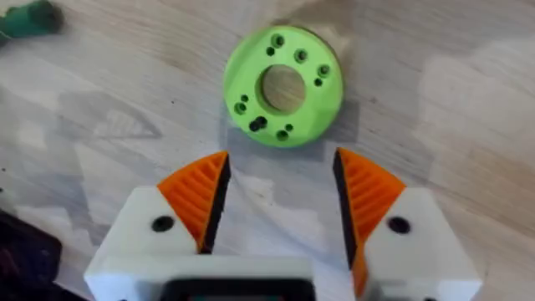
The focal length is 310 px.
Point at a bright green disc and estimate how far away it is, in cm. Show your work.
Location: (282, 45)
Opposite edges: (283, 26), (283, 146)
Apparent size = 146 - 26 = 120 px
Physical size: about 8.7 cm
Distance from the camera = focal length * physical size / apparent size = 310 * 8.7 / 120 = 22.5 cm
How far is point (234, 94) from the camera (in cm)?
23.1
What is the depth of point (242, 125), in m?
0.24
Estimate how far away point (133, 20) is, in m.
0.25
